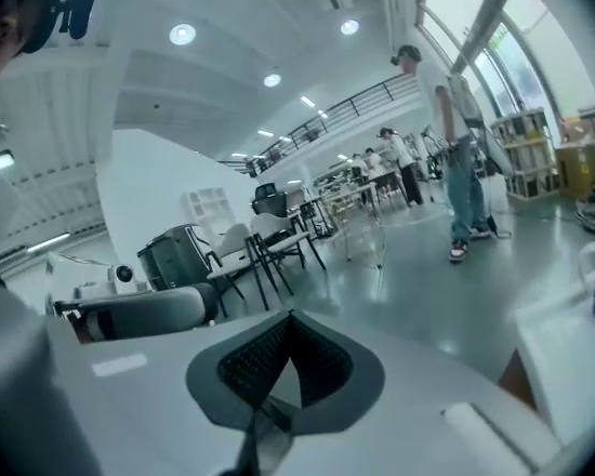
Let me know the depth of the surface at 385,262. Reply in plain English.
That's 4.3 feet.
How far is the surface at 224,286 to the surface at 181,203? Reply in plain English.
Estimated: 6.6 feet.
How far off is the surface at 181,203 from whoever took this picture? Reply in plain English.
I'd estimate 9.2 feet.
